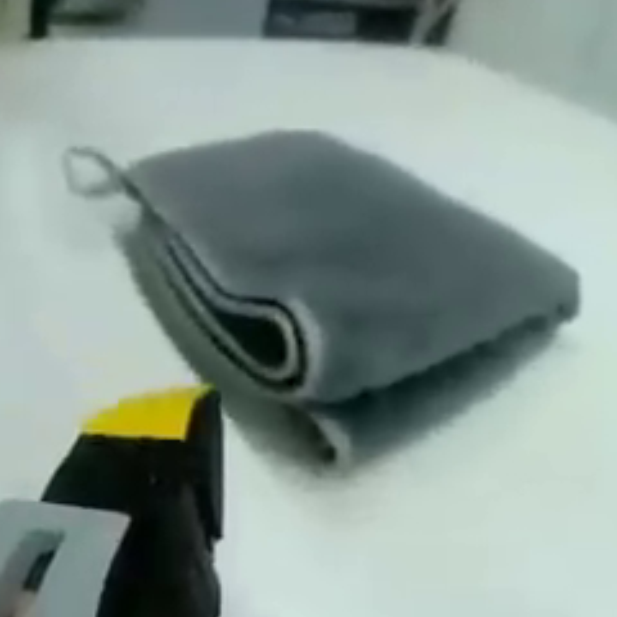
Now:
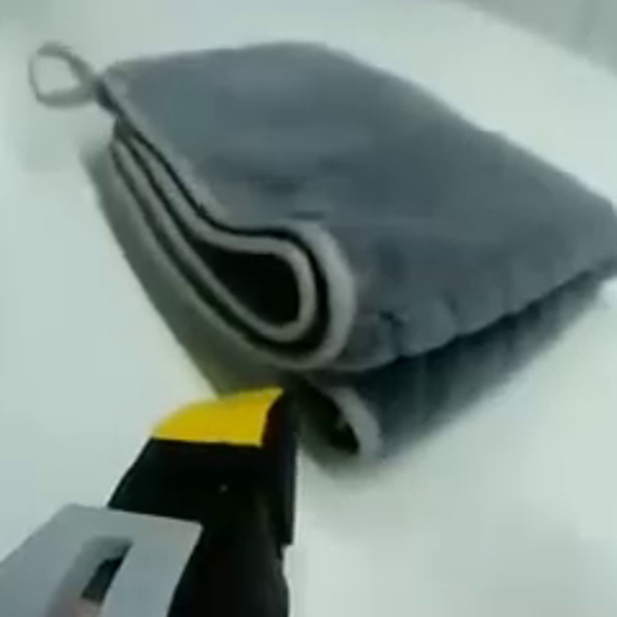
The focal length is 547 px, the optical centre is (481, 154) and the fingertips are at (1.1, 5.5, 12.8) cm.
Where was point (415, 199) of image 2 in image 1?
[383, 266]
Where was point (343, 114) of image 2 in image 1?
[326, 197]
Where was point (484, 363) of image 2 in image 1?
[443, 392]
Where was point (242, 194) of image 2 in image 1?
[243, 268]
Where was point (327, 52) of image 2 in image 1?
[318, 139]
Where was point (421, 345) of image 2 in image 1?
[382, 381]
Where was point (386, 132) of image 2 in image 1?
[362, 210]
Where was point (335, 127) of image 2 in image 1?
[319, 208]
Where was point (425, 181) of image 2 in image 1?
[392, 250]
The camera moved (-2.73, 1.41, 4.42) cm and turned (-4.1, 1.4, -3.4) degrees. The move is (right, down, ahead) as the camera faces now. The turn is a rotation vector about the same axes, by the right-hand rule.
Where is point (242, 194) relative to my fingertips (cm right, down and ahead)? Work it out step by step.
In image 1: (243, 268)
Lens distortion: too large to triangulate
Estimated depth ≈ 13.8 cm
Right of the camera ≈ -6.5 cm
Down from the camera ≈ 1.1 cm
Offset = (right, down, depth) − fingertips = (-6.5, 1.1, 13.8) − (1.1, 5.5, 12.8) = (-7.6, -4.4, 1.0) cm
Between the fingers? no
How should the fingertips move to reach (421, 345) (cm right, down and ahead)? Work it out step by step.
In image 1: (382, 381)
Lens distortion: too large to triangulate
Estimated depth ≈ 12.6 cm
Right of the camera ≈ -1.5 cm
Down from the camera ≈ 4.6 cm
Offset = (right, down, depth) − fingertips = (-1.5, 4.6, 12.6) − (1.1, 5.5, 12.8) = (-2.6, -0.9, -0.2) cm
Between the fingers? maybe
